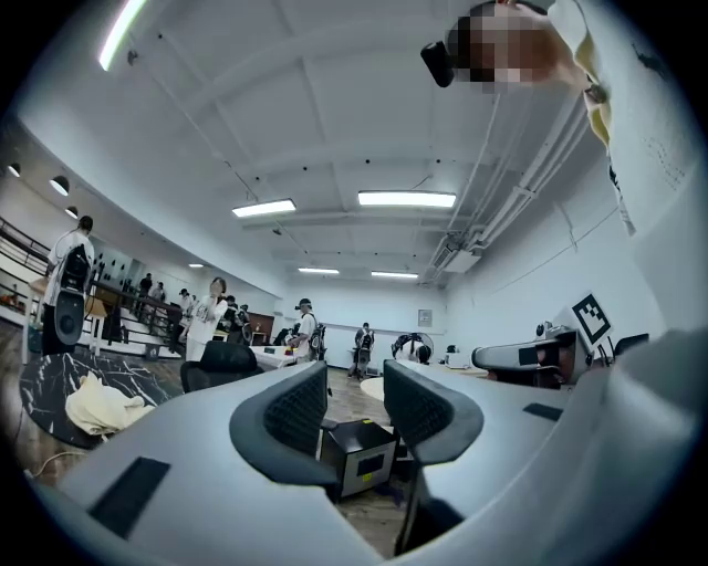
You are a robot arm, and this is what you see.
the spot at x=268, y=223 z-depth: 433.0 cm
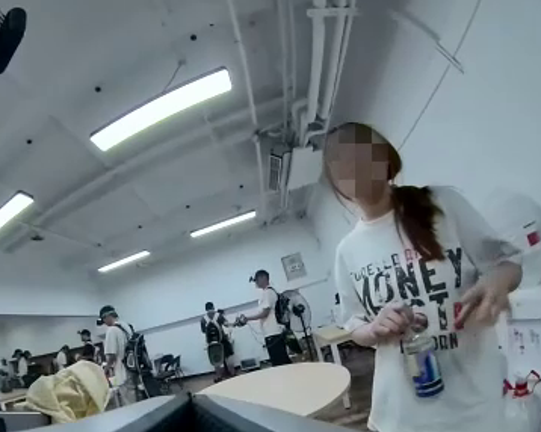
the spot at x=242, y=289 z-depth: 614.7 cm
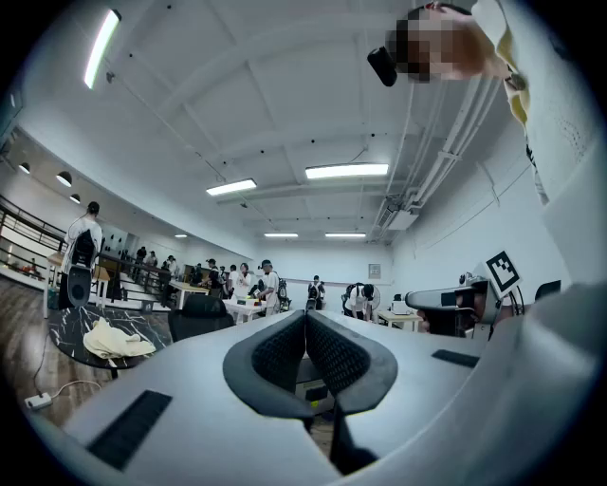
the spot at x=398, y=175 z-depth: 316.0 cm
